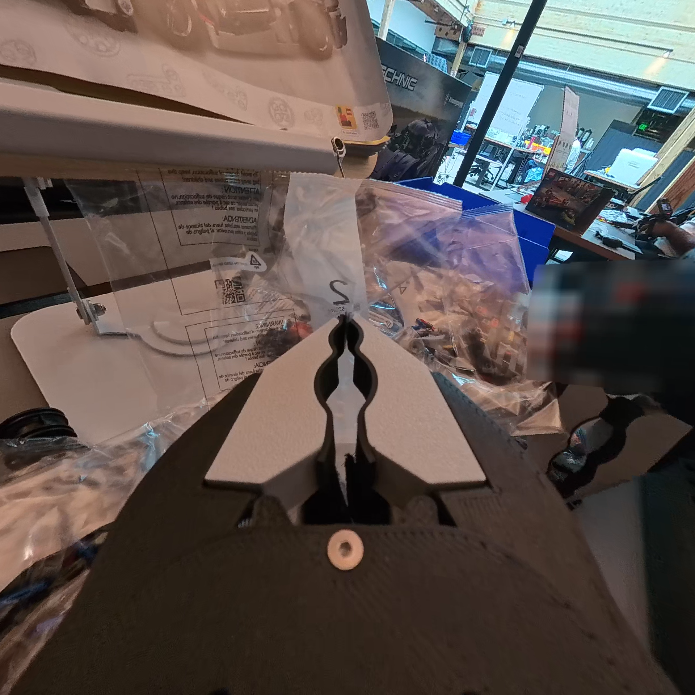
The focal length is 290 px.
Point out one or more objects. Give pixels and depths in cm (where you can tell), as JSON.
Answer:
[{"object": "clear lego bag", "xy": [326, 240]}, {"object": "instruction booklet", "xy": [195, 56], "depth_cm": 15.2}, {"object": "blue bin", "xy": [531, 229], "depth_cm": 60.3}]

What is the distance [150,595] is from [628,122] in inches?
302.43

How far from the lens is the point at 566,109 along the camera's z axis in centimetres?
162.9

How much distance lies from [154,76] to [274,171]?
0.075 metres

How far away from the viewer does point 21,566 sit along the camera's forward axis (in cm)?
12.5

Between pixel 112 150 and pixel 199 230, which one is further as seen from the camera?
pixel 199 230

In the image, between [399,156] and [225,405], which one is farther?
[399,156]

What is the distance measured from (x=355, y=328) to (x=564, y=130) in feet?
7.657

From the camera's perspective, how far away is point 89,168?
140 mm

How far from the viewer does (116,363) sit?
23.7 cm

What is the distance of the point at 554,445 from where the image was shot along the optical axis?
0.698 feet

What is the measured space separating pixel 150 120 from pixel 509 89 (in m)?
6.093

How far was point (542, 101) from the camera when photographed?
14.395ft

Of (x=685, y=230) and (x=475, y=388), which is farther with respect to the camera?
(x=685, y=230)

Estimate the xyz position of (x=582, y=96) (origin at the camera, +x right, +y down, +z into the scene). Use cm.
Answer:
(395.4, -420.9, 489.6)

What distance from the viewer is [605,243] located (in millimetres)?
1373

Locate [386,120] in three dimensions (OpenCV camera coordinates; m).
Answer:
(0.030, -0.180, 0.230)

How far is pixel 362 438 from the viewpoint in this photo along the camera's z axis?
0.239ft
